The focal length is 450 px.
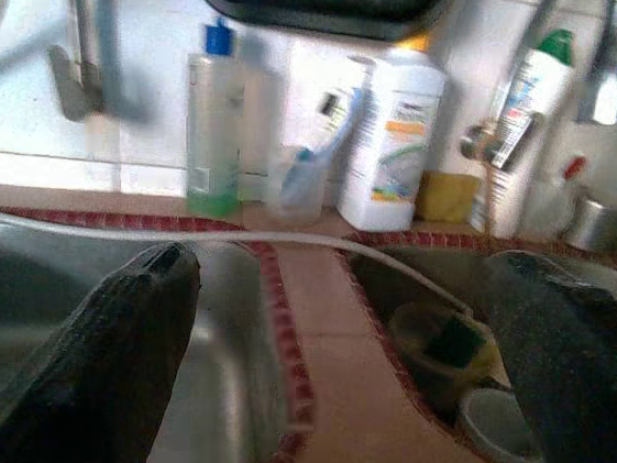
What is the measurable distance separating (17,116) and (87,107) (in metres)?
0.119

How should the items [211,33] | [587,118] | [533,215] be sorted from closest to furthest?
[587,118], [211,33], [533,215]

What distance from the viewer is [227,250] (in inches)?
18.69

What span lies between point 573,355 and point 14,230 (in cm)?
50.2

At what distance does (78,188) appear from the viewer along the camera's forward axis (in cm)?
52.4

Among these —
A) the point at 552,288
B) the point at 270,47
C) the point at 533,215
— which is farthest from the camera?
the point at 533,215

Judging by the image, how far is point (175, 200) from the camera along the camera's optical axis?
53.6 centimetres

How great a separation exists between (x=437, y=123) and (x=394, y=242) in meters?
0.166

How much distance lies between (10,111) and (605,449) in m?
0.580

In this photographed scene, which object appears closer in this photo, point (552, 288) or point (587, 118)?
point (552, 288)

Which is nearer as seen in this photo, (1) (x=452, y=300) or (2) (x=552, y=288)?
(2) (x=552, y=288)

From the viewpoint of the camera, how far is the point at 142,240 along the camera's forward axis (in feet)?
1.519

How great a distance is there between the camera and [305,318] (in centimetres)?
36.2

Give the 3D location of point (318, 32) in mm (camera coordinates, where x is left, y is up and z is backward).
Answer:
(-11, 229, -504)

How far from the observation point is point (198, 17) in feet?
1.559

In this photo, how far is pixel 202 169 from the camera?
0.482 m

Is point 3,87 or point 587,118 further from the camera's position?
point 3,87

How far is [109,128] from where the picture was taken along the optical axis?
0.504 meters

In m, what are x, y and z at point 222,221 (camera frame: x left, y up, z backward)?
(0.099, 0.012, -0.505)

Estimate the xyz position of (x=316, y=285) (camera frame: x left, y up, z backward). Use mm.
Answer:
(-7, -49, -409)

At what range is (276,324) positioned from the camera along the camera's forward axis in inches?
13.95

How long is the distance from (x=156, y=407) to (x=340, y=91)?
0.475 m

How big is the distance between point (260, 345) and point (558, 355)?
0.337 meters
